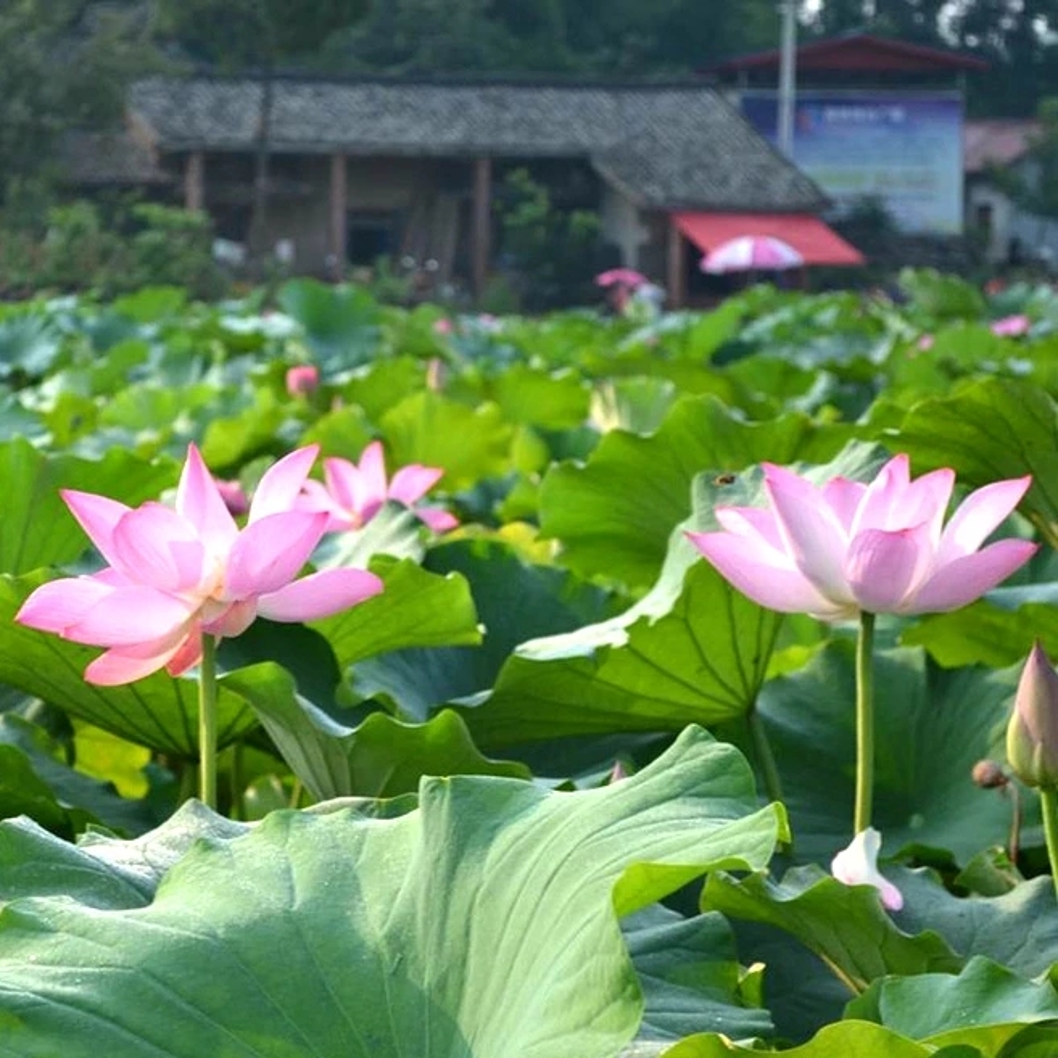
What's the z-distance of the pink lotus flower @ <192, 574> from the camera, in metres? 2.51 m
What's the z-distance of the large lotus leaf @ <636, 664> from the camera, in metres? 2.59 m
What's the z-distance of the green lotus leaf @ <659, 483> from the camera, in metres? 2.79 m
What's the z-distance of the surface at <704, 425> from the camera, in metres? 2.80 m
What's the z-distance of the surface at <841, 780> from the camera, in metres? 2.62 m
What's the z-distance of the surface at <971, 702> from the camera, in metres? 2.62 m
